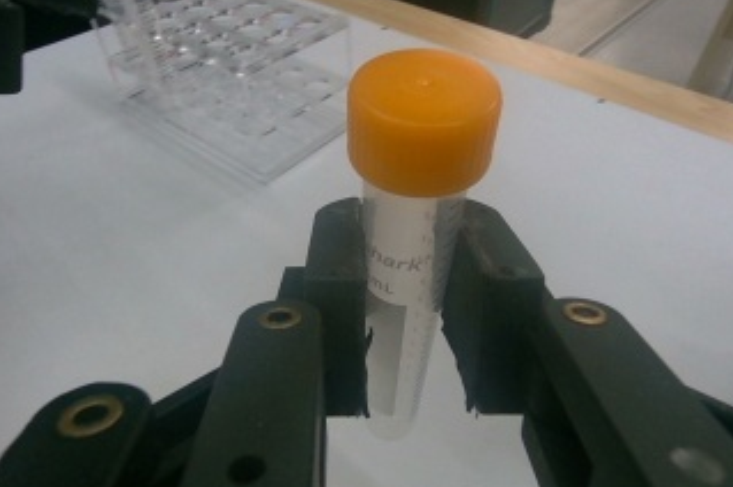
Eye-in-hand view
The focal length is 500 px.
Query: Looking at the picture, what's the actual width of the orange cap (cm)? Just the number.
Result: 1.8
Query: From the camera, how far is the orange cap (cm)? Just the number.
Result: 5.9
